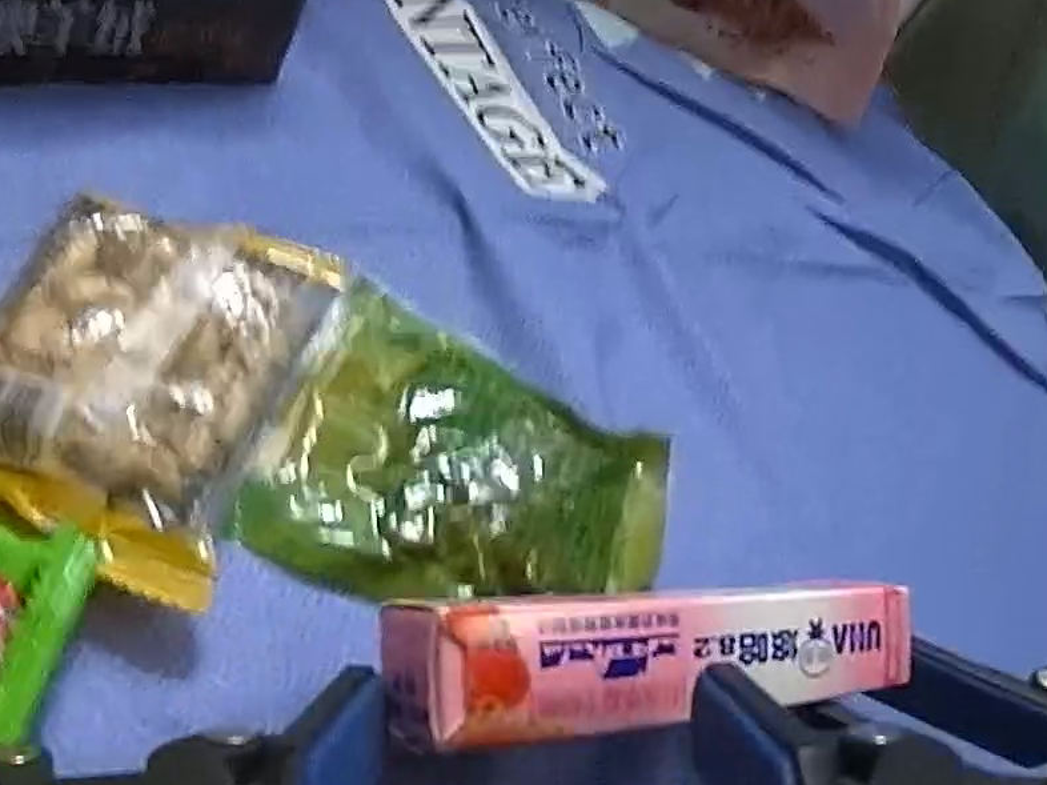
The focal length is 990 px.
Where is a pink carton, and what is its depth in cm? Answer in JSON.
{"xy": [476, 673], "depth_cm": 13.7}
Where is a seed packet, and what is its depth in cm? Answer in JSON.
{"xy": [113, 397], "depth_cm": 15.9}
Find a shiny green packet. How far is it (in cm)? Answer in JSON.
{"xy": [409, 469], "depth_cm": 19.9}
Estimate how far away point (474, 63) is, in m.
0.340
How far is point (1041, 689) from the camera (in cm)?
20.9
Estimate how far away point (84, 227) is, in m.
0.183
